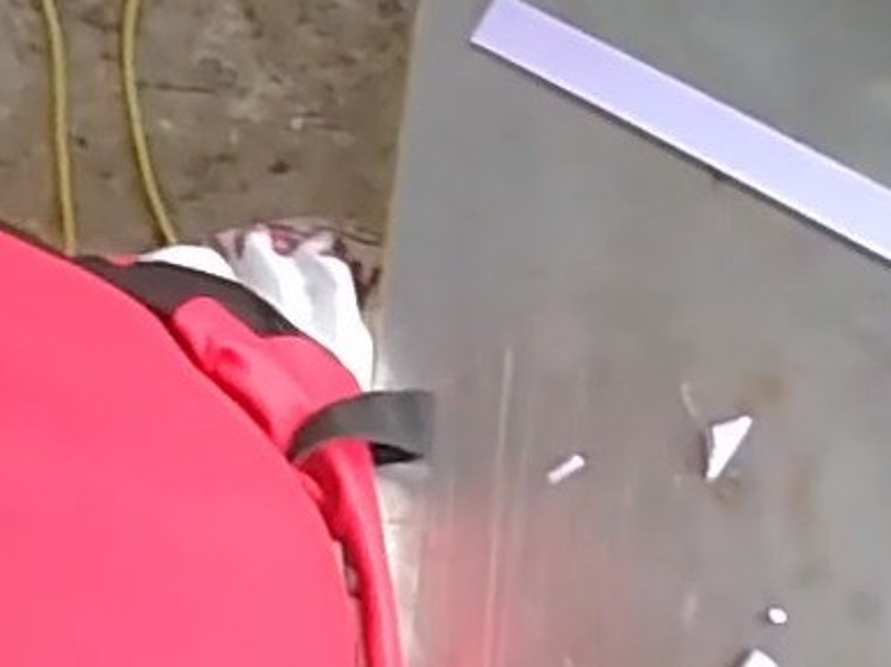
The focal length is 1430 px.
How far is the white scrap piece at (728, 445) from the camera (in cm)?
56.1
